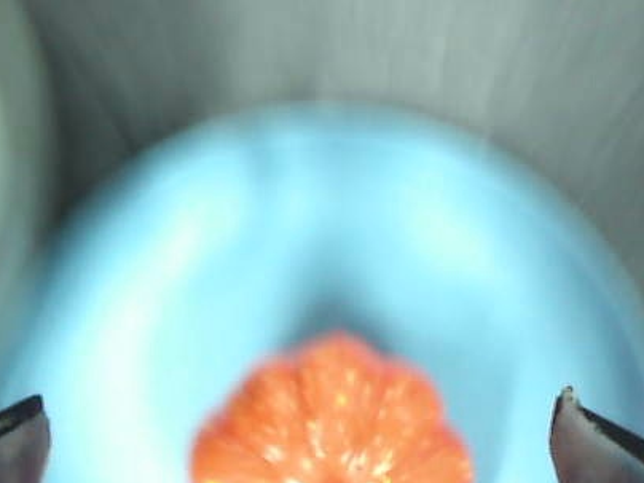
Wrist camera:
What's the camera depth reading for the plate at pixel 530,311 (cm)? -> 23.0 centimeters from the camera.
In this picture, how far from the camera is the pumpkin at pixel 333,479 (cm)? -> Roughly 17.1 centimeters.
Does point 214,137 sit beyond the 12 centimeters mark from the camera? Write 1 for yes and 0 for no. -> 1
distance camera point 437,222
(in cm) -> 23.3 centimeters or so.
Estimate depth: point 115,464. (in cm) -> That's 22.4 centimeters.
